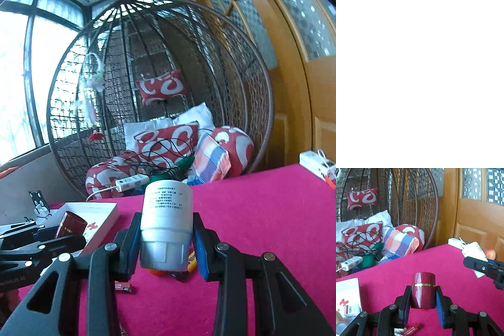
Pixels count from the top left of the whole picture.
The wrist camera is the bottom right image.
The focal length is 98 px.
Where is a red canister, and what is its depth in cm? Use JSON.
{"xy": [423, 288], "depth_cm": 10.0}
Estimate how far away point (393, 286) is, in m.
0.324
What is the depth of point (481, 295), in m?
0.297
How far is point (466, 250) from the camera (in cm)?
15.4
